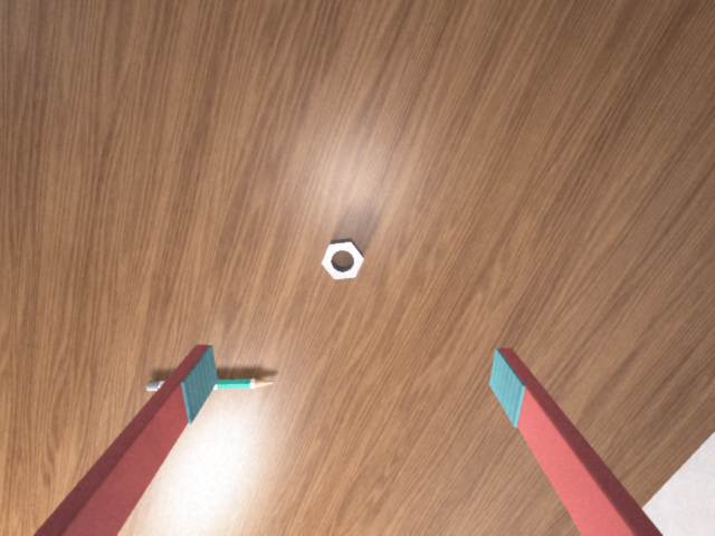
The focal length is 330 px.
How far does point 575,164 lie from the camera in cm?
27.8

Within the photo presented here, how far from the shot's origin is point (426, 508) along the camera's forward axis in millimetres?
410

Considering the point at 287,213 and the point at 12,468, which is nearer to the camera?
the point at 287,213

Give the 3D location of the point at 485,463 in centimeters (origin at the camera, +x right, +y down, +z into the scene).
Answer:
(15.2, 23.2, 38.6)

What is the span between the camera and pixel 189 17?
243 mm

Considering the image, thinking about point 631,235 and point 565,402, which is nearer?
point 631,235

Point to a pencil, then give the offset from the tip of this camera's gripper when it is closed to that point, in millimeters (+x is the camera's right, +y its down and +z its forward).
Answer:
[221,384], offset (-139, 82, 207)

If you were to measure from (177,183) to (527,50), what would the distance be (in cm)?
30.3

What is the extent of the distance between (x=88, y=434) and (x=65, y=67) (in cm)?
37.1

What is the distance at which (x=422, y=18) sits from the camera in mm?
244

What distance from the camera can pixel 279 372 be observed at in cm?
34.3

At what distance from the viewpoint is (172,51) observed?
0.819 ft

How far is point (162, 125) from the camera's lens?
266 mm

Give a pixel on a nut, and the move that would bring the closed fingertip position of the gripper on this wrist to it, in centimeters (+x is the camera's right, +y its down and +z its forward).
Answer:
(343, 269), offset (-1.1, -3.7, 16.8)

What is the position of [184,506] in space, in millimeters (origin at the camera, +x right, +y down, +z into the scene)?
(-215, 297, 406)

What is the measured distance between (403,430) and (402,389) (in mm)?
57

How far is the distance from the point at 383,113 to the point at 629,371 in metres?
0.365

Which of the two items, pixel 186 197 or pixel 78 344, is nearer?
pixel 186 197

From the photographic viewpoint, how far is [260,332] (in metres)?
0.328
